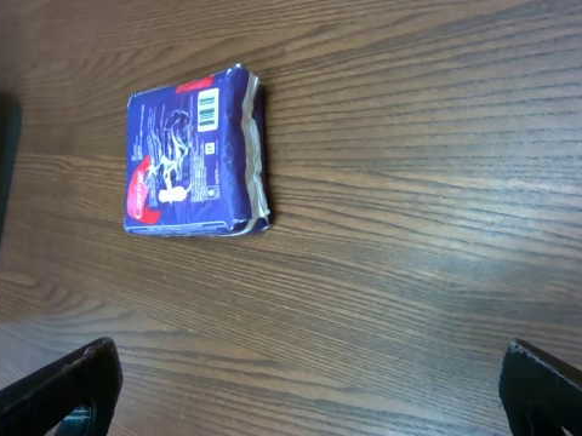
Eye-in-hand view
Input: What's the depth to pixel column 189, row 98 (metres)? Tell me briefly.
Output: Somewhere near 0.315 metres.
Input: which one closer to camera, pixel column 277, row 222 or pixel column 450, row 388? Answer in a sentence.
Output: Pixel column 450, row 388 is closer.
Input: What distance separates pixel column 222, row 122 from the camera (metres)? Tell me briefly.
Output: Close to 0.299 metres.
Input: What's the distance from my viewpoint to pixel column 437, row 18 (metres)? Tell me briefly.
Output: 0.278 metres from the camera.
